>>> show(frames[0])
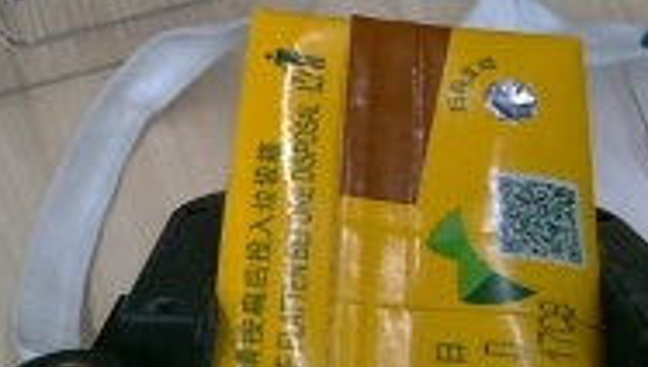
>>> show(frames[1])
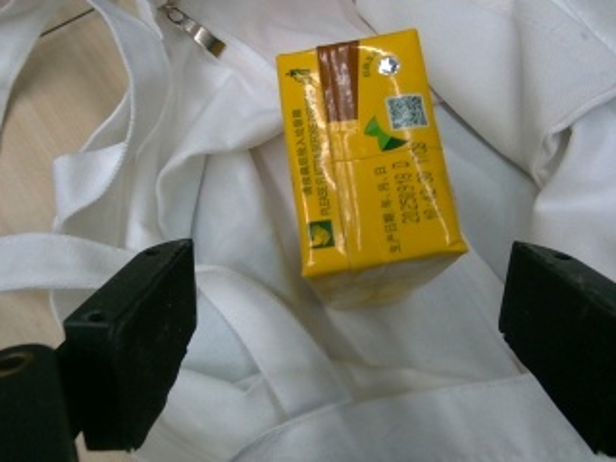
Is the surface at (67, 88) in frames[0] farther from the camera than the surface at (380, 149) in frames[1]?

yes

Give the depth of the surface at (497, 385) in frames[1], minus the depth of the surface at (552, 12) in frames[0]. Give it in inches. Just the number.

-6.7

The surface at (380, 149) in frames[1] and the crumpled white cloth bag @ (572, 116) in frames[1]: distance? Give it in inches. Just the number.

4.4

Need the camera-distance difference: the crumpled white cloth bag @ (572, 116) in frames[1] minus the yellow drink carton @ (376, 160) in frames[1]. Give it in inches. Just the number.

2.4

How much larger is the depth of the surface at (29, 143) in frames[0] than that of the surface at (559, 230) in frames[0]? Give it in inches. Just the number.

8.3

